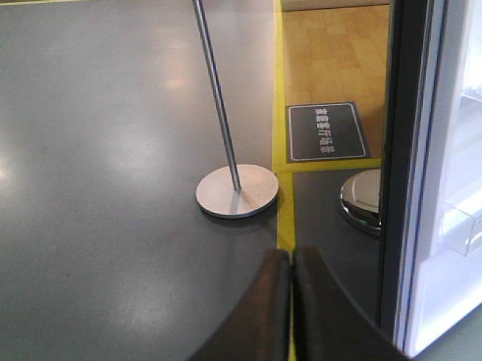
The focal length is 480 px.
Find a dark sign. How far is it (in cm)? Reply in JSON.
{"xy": [324, 130], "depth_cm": 192.2}
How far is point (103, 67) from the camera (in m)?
2.668
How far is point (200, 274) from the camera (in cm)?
133.0
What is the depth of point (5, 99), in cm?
240.7
